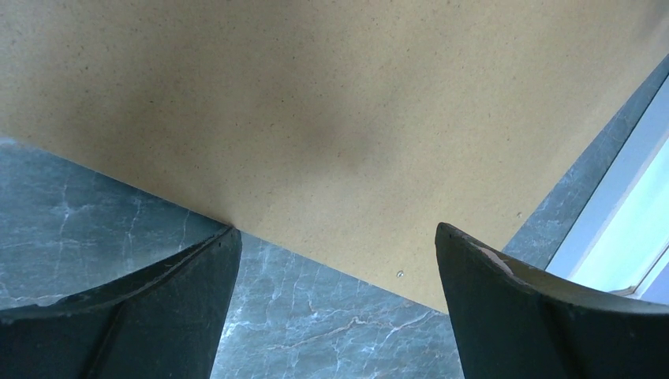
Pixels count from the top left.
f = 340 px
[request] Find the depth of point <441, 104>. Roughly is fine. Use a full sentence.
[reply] The distance between the lens and point <441, 104> is 0.17 metres.
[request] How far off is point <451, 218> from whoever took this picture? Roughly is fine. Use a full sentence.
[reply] In camera coordinates, point <451, 218> has a depth of 0.22 metres.
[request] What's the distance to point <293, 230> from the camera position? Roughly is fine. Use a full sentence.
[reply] In this image, the depth of point <293, 230> is roughly 0.17 metres.
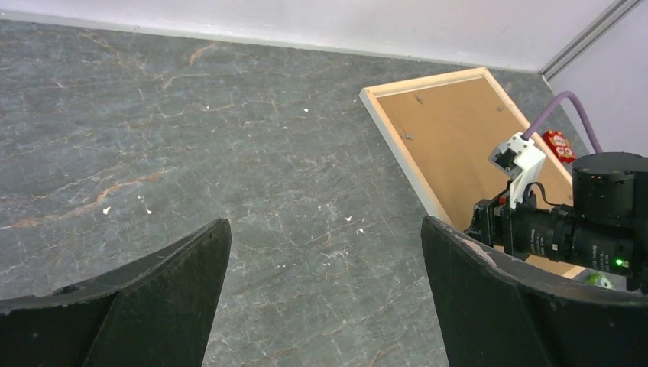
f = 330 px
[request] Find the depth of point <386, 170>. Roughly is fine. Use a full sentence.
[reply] The distance between the lens and point <386, 170> is 0.55 metres.
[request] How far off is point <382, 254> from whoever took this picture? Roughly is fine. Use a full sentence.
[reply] In camera coordinates, point <382, 254> has a depth of 0.47 metres.
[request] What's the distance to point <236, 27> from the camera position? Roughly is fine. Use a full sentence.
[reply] In this image, the depth of point <236, 27> is roughly 0.59 metres.
